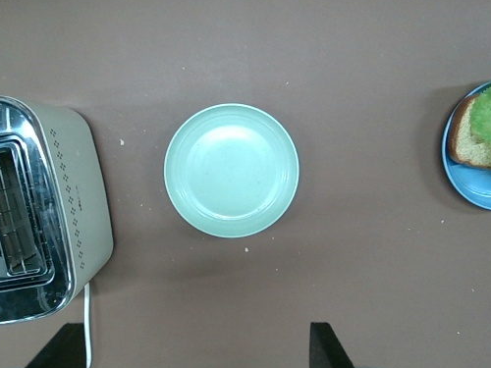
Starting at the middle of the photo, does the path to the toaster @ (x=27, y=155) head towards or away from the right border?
away from
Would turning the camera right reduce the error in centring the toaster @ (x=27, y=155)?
no
